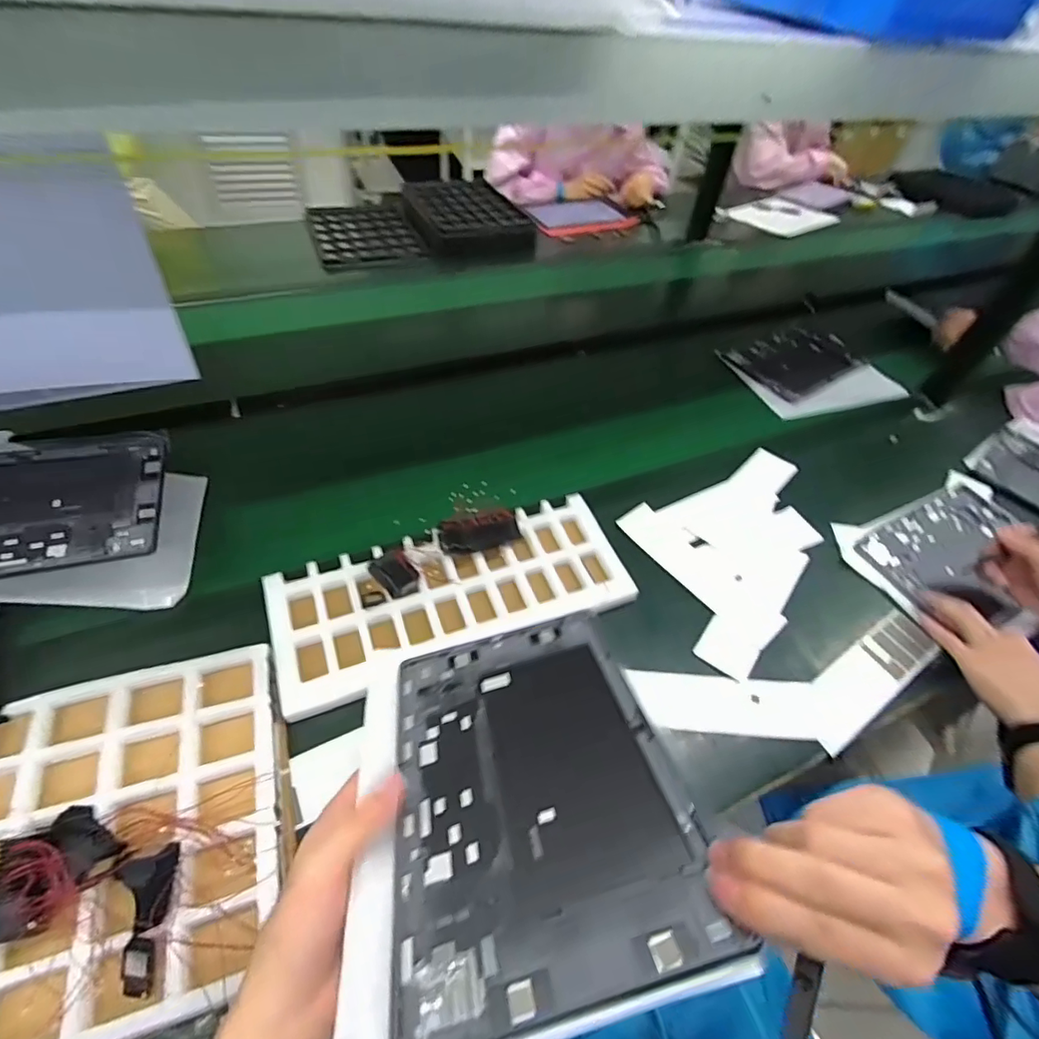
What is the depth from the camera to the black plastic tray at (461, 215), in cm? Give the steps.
Edge pixels: (406, 219), (532, 221)
Real span across the line of sight ≈ 30.0 cm
Span in the image = √((532 - 406)² + (221 - 219)²) = 126 px
Focal length ≈ 520 px
Depth = focal length × real span / span in the image = 520 × 30.0 / 126 = 123.8 cm
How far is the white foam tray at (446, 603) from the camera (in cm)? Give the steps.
Edge pixels: (272, 653), (608, 541)
Real span across the line of sight ≈ 38.6 cm
Span in the image = √((608 - 272)² + (653 - 541)²) = 354 px
Depth = focal length × real span / span in the image = 520 × 38.6 / 354 = 56.7 cm
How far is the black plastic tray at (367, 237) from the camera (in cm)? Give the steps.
Edge pixels: (312, 244), (419, 236)
Real span across the line of sight ≈ 24.5 cm
Span in the image = √((419 - 312)² + (244 - 236)²) = 107 px
Depth = focal length × real span / span in the image = 520 × 24.5 / 107 = 119.1 cm
